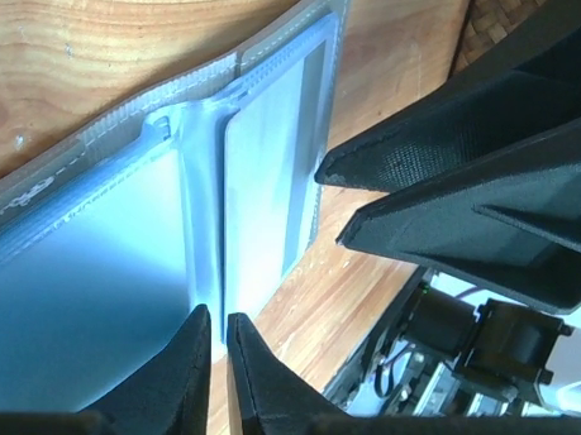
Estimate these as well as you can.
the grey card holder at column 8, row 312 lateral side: Left.
